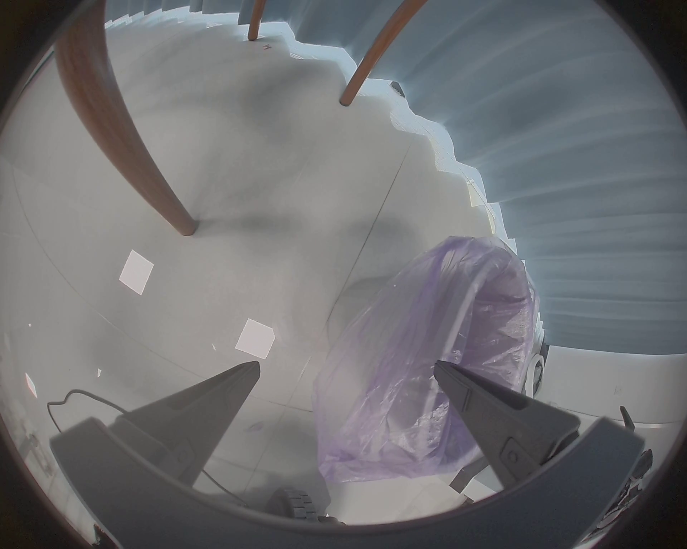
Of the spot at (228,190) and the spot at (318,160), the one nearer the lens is the spot at (228,190).
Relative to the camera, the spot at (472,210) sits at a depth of 54.4 cm.
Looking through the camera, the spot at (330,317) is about 32.2 cm away.
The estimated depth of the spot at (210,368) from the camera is 23.4 cm.
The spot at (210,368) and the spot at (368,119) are 59.8 cm apart.
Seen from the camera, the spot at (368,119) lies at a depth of 35.9 cm.
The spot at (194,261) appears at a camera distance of 22.9 cm.
